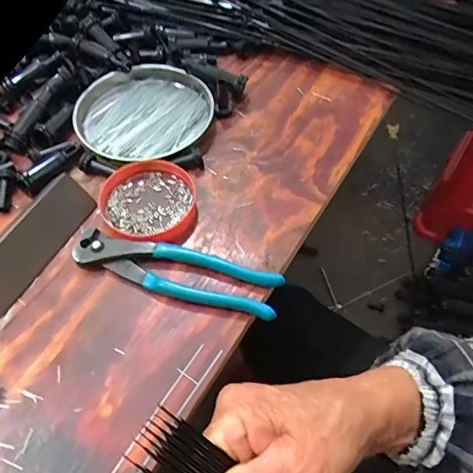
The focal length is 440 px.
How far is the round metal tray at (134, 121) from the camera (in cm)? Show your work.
Edges: (72, 115), (213, 115)
Real size parallel to the image plane ~ 14.4 cm
Size in pixels = 213 - 72 = 141 px
Depth = focal length * real size / size in pixels = 440 * 14.4 / 141 = 44.9 cm
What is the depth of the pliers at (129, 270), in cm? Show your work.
Edges: (74, 260), (275, 311)
Real size parallel to the image plane ~ 16.1 cm
Size in pixels = sqrt((275 - 74)**2 + (311 - 260)**2) = 207 px
Depth = focal length * real size / size in pixels = 440 * 16.1 / 207 = 34.2 cm
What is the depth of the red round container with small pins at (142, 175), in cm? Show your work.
Edges: (97, 201), (196, 200)
Real size parallel to the image plane ~ 8.6 cm
Size in pixels = sqrt((196 - 97)**2 + (201 - 200)**2) = 99 px
Depth = focal length * real size / size in pixels = 440 * 8.6 / 99 = 38.2 cm
